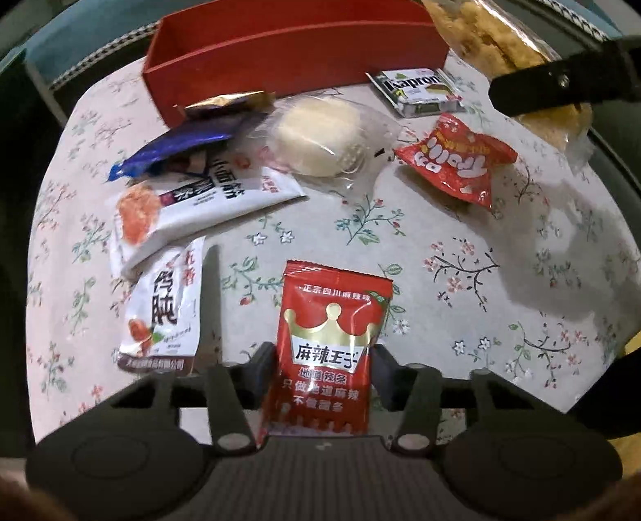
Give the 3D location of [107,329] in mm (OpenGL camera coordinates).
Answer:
(-142, -43, -162)

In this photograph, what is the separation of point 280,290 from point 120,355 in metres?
0.111

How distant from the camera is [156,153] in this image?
0.170 meters

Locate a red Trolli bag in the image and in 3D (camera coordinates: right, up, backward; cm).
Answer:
[456,159], at (9.6, 7.3, -19.4)

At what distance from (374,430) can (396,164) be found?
0.586 feet

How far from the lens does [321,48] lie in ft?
0.694

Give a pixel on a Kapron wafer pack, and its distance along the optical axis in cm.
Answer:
(419, 91), 23.1 cm

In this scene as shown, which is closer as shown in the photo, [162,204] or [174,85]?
[162,204]

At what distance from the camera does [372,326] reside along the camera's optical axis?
14.5cm

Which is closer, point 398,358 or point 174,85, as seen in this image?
point 398,358

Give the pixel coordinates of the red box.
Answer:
(279,57)

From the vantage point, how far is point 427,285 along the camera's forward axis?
0.176 meters

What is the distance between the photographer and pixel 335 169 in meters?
0.188

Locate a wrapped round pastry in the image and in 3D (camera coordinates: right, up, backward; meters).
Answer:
(320, 134), at (0.000, 0.078, -0.177)

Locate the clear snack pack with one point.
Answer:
(484, 32)

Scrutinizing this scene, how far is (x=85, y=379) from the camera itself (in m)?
0.145

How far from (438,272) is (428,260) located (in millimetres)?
10

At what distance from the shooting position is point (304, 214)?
0.196 meters

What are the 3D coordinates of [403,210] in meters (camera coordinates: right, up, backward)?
(0.055, 0.034, -0.198)

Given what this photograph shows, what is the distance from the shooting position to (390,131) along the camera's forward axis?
0.228 meters

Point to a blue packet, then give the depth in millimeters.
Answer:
[177,151], 168 millimeters

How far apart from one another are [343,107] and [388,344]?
0.156 m

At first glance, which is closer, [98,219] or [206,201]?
[206,201]
